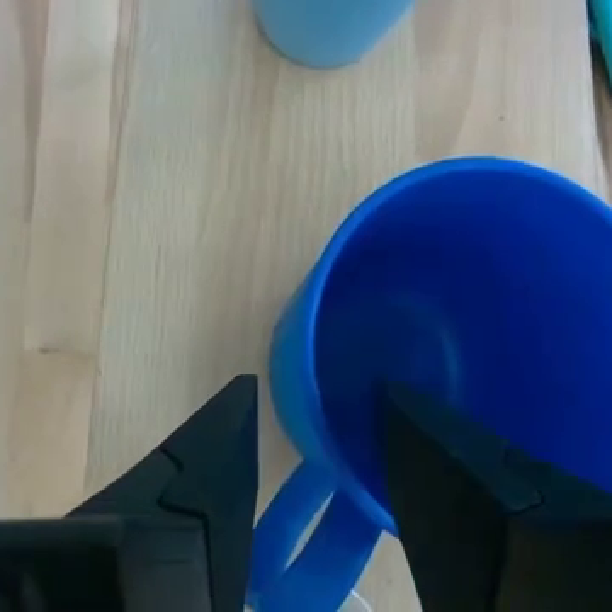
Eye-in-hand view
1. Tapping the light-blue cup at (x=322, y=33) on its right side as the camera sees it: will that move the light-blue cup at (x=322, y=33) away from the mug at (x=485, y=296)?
yes
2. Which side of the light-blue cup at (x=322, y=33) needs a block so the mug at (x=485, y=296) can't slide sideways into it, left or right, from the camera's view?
right
